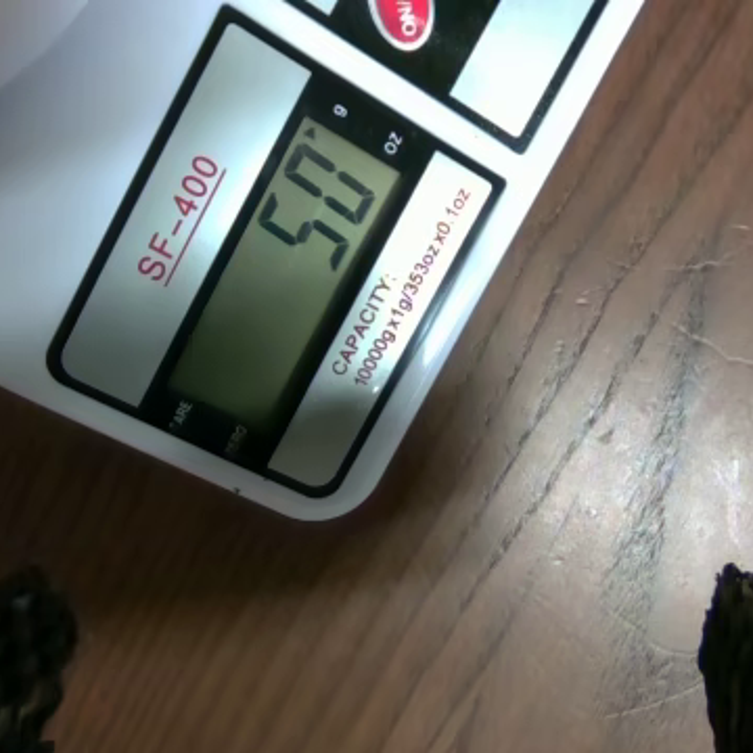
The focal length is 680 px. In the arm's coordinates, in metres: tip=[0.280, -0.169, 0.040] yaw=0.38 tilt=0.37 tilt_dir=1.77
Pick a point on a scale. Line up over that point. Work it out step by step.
Scale: at (191, 239)
Going straight down, the gripper lands at: (371, 511)
Gap right in the image ≈ -0.032 m
Gap up in the image ≈ 0.055 m
Image right, in the arm's axes = (cos(yaw), sin(yaw)) = (cos(0.38), sin(0.38)) = (0.929, 0.371)
Image up, in the arm's axes = (-sin(yaw), cos(yaw)) = (-0.371, 0.929)
Move = gap right × image right + gap up × image up = -0.032 × (0.929, 0.371) + 0.055 × (-0.371, 0.929) = (-0.050, 0.039) m
New position = tip + move = (0.280, -0.169) + (-0.050, 0.039) = (0.230, -0.130) m
Distance to move = √((-0.050)² + 0.039²) = 0.063 m
Already lined up (within 0.02 m)? 0.063 ≥ 0.02, so no
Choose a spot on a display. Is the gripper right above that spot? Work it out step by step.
Display: at (327, 195)
Going straight down, the gripper lands at: (371, 511)
Gap right in the image ≈ -0.008 m
Gap up in the image ≈ 0.064 m
Image right, in the arm's axes = (cos(yaw), sin(yaw)) = (cos(0.38), sin(0.38)) = (0.929, 0.371)
Image up, in the arm's axes = (-sin(yaw), cos(yaw)) = (-0.371, 0.929)
Move = gap right × image right + gap up × image up = -0.008 × (0.929, 0.371) + 0.064 × (-0.371, 0.929) = (-0.031, 0.056) m
New position = tip + move = (0.280, -0.169) + (-0.031, 0.056) = (0.249, -0.113) m
Distance to move = √((-0.031)² + 0.056²) = 0.064 m
Lined up (within 0.02 m)? 0.064 ≥ 0.02, so no
